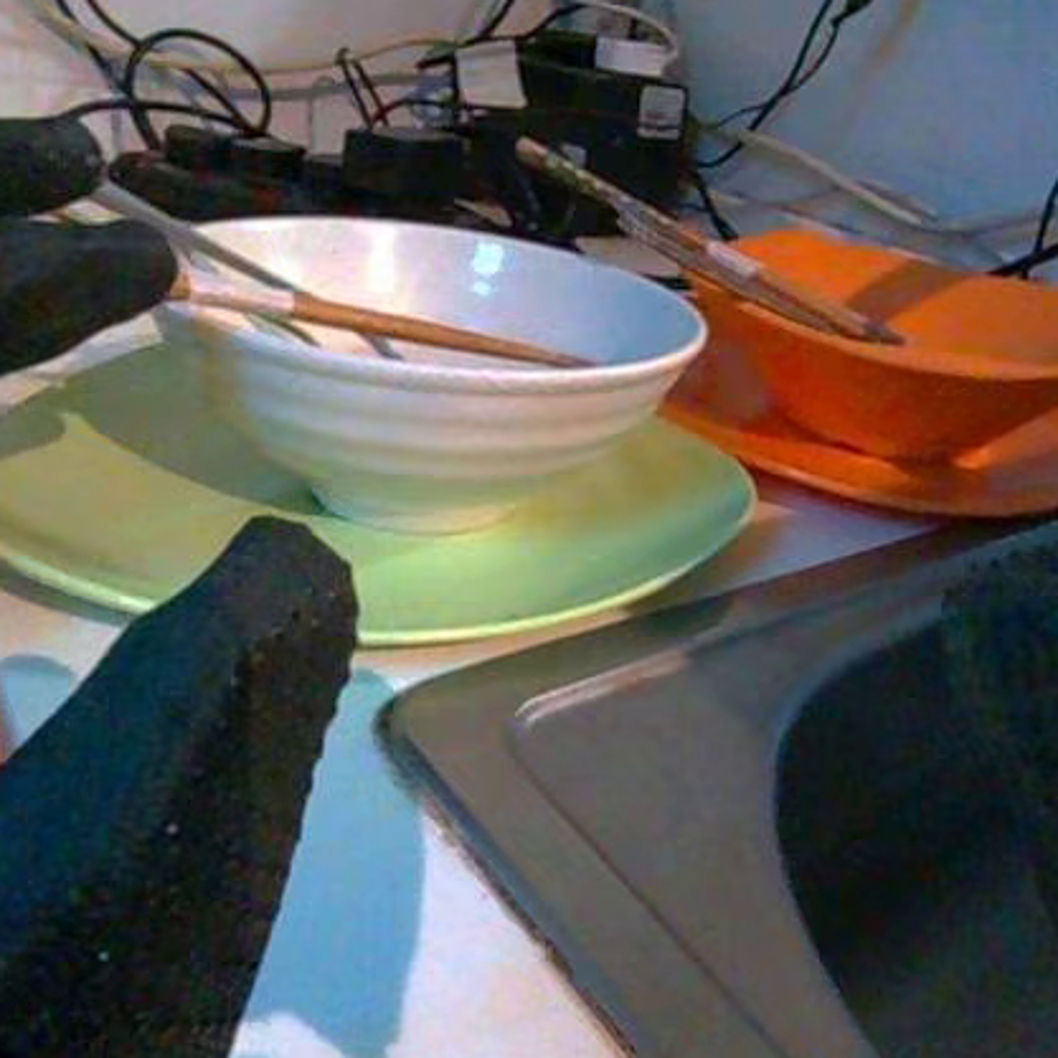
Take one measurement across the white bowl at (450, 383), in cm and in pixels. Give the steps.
Real size: about 12.2 cm
Opposite edges: (160, 325), (640, 421)
Apparent size = sqrt((640 - 160)^2 + (421 - 325)^2) = 490 px
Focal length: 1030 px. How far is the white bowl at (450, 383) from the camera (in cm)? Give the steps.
Distance = focal length * real size / apparent size = 1030 * 12.2 / 490 = 25.6 cm
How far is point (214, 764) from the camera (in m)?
0.068
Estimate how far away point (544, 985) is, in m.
0.173
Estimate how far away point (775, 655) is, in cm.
27.3
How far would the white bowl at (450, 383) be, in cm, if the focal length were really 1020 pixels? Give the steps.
Distance = focal length * real size / apparent size = 1020 * 12.2 / 490 = 25.4 cm
